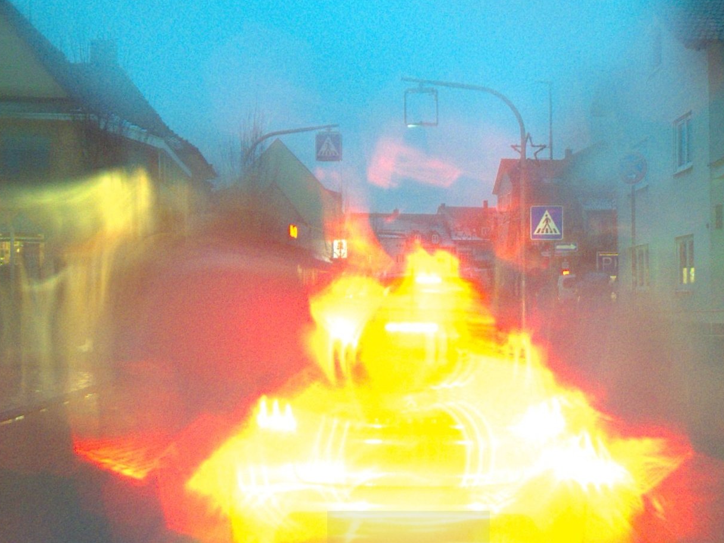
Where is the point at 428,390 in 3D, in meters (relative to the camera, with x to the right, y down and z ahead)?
(0.29, 0.50, 4.23)

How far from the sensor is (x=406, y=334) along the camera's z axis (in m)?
4.62

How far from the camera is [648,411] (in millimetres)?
10714

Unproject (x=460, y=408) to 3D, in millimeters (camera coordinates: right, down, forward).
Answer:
(432, 571, 4189)

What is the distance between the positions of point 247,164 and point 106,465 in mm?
21073

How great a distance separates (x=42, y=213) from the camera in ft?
115

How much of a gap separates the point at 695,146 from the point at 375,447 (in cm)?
1943

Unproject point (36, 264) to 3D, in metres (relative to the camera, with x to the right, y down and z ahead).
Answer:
(-11.36, -0.22, 34.69)

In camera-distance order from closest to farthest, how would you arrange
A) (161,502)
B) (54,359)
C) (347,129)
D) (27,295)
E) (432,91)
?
(161,502)
(54,359)
(432,91)
(347,129)
(27,295)

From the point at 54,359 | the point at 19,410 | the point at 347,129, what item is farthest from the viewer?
the point at 347,129

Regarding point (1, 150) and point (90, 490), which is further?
point (1, 150)

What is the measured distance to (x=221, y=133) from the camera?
28.8 m

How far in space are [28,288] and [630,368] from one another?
24.5m

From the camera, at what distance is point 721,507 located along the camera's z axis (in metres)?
6.36

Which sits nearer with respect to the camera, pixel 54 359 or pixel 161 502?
pixel 161 502

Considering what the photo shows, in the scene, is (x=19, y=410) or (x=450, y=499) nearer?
(x=450, y=499)

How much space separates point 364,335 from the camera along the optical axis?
471 cm

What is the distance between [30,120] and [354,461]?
32911mm

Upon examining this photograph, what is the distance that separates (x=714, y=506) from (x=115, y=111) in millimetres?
15449

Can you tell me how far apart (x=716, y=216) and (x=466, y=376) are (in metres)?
18.1

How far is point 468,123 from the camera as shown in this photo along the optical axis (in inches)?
877

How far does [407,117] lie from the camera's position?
22353mm

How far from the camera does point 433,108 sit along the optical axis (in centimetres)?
2222
